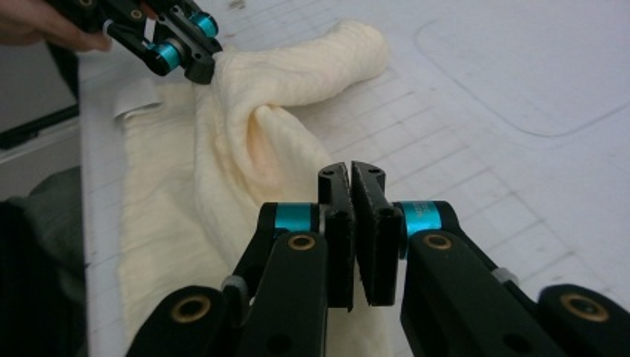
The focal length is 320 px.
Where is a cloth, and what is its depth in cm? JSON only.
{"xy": [226, 155], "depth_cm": 19.0}
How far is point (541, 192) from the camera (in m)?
0.178
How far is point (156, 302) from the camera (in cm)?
17.5
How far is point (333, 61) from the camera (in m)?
0.213
